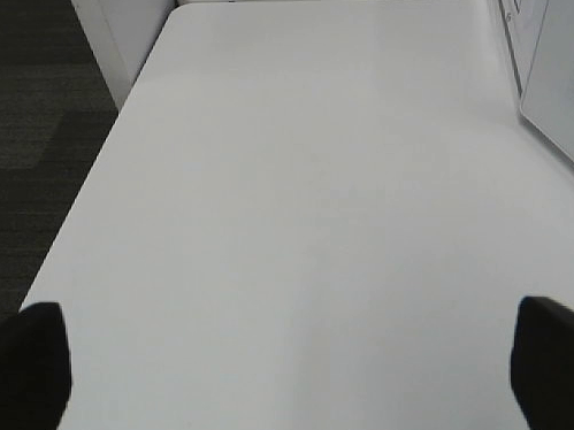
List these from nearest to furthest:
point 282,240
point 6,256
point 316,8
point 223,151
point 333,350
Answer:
point 333,350, point 282,240, point 223,151, point 316,8, point 6,256

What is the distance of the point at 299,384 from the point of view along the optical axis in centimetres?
34.3

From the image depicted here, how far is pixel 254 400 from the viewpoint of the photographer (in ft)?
1.115

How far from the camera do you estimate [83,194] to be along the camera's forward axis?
46.7 cm

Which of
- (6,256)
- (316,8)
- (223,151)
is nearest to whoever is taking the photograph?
(223,151)

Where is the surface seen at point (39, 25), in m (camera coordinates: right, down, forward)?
(-0.975, -0.748, 2.238)

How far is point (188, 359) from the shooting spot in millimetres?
362

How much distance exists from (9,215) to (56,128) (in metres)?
0.361

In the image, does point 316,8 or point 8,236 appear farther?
point 8,236

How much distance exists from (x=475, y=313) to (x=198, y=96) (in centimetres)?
32.0

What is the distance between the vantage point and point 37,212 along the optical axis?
158.9 cm

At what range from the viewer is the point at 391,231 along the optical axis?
1.342 ft

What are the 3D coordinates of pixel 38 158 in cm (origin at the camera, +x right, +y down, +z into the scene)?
(-75.4, -17.4, 173.4)

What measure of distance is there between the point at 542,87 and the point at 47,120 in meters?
1.729

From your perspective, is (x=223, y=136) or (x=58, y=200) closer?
(x=223, y=136)

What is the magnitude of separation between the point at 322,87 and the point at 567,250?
25.3 cm

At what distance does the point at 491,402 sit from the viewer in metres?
0.325

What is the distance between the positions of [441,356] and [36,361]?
0.281 meters

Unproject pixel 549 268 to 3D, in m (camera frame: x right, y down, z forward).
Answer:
(0.172, 0.035, 0.376)

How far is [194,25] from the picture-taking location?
619 mm

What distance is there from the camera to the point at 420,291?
375 mm

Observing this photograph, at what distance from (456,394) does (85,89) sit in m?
1.863

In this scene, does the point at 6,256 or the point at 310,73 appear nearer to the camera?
the point at 310,73
